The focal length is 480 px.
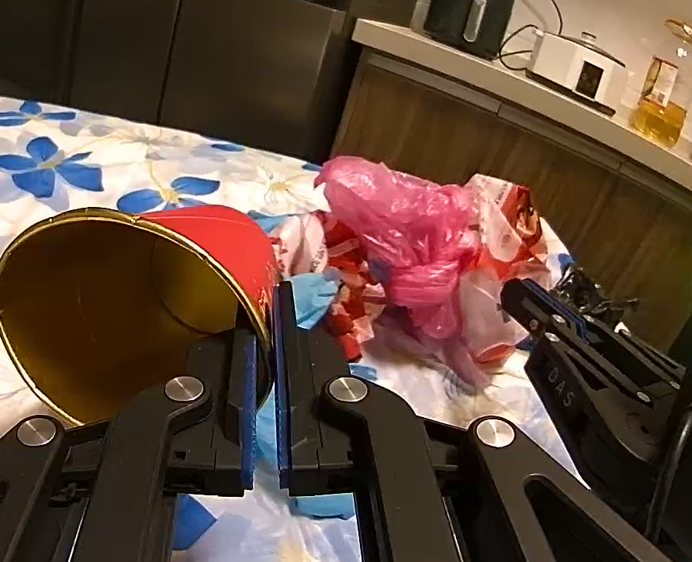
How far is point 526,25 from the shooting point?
1.144m

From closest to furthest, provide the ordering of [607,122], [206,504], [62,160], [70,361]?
1. [70,361]
2. [206,504]
3. [62,160]
4. [607,122]

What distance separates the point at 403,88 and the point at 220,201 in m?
0.678

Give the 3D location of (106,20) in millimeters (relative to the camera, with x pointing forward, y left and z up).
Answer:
(916, 578, 625)

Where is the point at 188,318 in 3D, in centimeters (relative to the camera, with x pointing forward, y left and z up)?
(17.4, 6.0, -1.6)

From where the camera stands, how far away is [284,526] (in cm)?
18.0

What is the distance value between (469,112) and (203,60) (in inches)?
22.54

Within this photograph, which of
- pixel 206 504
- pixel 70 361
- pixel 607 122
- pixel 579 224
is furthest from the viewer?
pixel 579 224

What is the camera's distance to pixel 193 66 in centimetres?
90.0

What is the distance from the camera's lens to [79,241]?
0.431 ft

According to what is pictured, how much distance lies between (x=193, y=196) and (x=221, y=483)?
0.331m

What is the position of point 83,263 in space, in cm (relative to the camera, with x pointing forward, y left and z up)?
(13.9, 8.6, 0.3)

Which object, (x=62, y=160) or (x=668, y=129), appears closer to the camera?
(x=62, y=160)

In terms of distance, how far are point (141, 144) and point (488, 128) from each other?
0.717m

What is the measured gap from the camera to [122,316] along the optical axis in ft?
0.508

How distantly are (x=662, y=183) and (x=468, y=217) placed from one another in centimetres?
83.3

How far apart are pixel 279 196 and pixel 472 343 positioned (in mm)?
231

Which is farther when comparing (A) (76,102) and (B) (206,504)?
(A) (76,102)

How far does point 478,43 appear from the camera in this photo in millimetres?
1070

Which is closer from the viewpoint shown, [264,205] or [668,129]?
[264,205]

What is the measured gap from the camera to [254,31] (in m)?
0.825

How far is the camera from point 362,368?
0.277m

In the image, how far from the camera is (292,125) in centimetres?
89.9
